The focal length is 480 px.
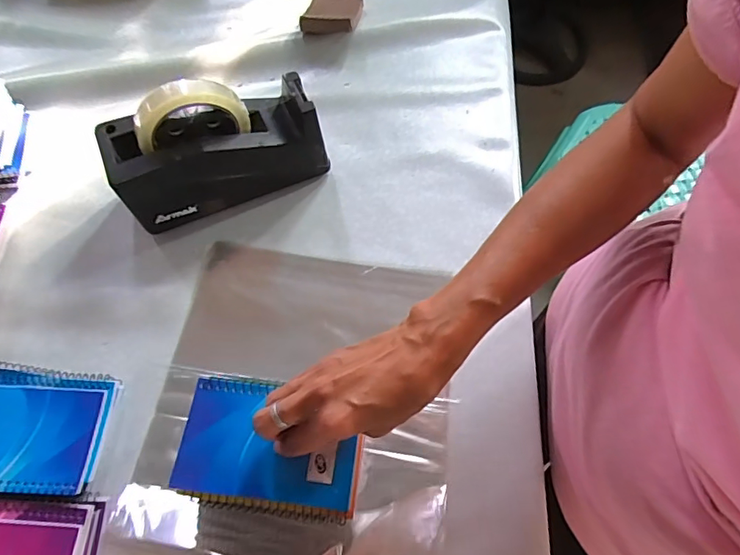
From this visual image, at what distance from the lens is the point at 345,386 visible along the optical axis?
296mm

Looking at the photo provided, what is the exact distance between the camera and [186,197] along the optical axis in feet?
1.519

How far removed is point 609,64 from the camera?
69.50 inches

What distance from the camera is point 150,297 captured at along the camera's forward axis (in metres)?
0.468

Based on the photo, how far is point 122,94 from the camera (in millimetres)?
562

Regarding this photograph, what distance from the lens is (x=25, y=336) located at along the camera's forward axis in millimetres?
445

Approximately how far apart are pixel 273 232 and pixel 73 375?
0.224m

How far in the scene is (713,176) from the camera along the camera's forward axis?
205mm

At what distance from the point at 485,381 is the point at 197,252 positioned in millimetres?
312

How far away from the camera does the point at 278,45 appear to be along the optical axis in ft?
1.941

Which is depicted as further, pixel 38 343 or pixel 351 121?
pixel 351 121

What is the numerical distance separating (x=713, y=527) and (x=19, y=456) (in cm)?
49.7

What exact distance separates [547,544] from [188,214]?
44.0 centimetres

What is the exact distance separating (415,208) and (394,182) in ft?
0.131

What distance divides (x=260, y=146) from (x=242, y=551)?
0.352 metres

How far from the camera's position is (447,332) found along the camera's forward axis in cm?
30.4

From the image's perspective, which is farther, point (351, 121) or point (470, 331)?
point (351, 121)

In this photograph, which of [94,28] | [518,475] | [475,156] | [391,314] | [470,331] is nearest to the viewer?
[470,331]

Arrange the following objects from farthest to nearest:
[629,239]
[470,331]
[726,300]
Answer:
[629,239] > [470,331] > [726,300]

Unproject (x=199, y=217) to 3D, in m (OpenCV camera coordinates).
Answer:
(-0.177, -0.062, 0.494)

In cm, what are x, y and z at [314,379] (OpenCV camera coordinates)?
(-3.6, 6.6, 31.1)

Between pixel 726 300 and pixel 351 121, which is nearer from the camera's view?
pixel 726 300

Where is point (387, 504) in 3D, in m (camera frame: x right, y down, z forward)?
(0.015, 0.189, 0.396)
